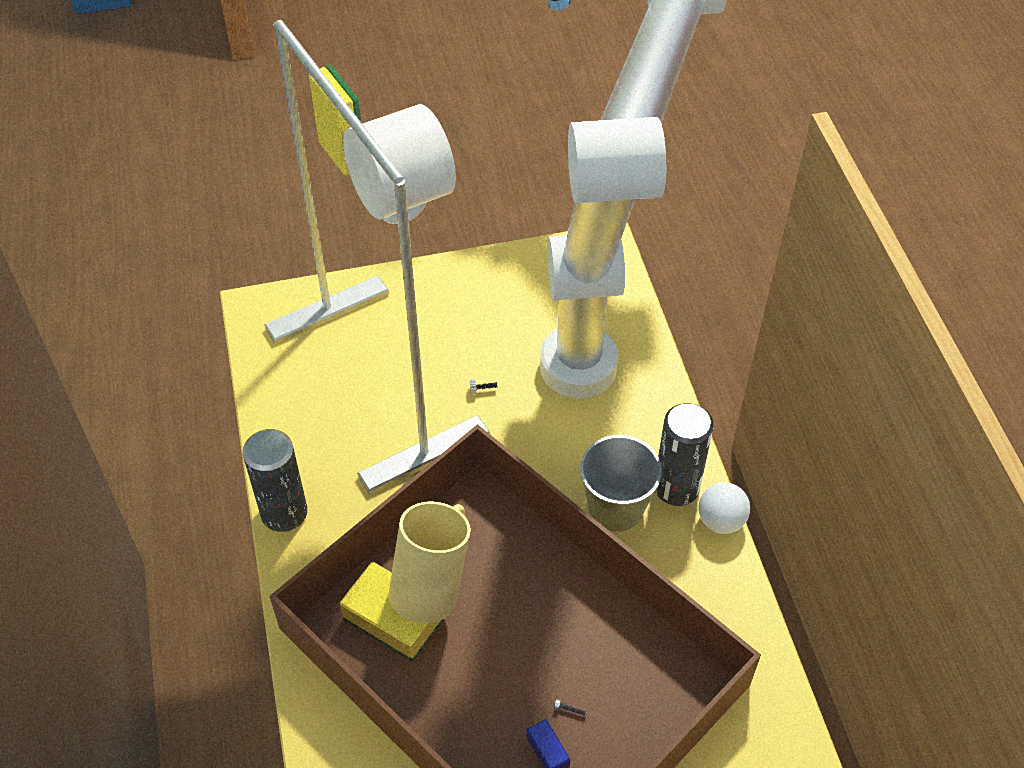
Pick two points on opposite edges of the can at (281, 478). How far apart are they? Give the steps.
Physical span ~ 5.0 cm
Endpoints: (252, 486), (299, 474)
Span in the image = sqrt((299 - 252)**2 + (486 - 474)**2) = 49 px
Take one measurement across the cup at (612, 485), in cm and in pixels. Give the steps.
Physical span ~ 9.9 cm
Endpoints: (596, 519), (635, 439)
Span in the image = sqrt((635 - 596)**2 + (519 - 439)**2) = 89 px
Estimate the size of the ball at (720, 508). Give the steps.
Physical span ~ 5.5 cm
Endpoints: (698, 508), (749, 508)
Span in the image = 749 - 698 = 51 px
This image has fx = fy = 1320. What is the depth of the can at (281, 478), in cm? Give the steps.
Distance = focal length * physical span / span in the image = 1320 * 5.0 / 49 = 134.7 cm
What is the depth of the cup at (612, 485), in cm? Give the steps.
Distance = focal length * physical span / span in the image = 1320 * 9.9 / 89 = 146.8 cm
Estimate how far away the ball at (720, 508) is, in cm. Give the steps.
Distance = focal length * physical span / span in the image = 1320 * 5.5 / 51 = 142.4 cm
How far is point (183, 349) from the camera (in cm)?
245.5
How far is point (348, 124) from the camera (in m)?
1.286
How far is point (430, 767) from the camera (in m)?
1.287
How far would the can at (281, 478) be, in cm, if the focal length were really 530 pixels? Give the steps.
Distance = focal length * physical span / span in the image = 530 * 5.0 / 49 = 54.1 cm
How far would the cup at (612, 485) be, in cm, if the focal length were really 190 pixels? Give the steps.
Distance = focal length * physical span / span in the image = 190 * 9.9 / 89 = 21.1 cm
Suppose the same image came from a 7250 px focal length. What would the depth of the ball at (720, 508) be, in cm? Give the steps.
Distance = focal length * physical span / span in the image = 7250 * 5.5 / 51 = 781.9 cm
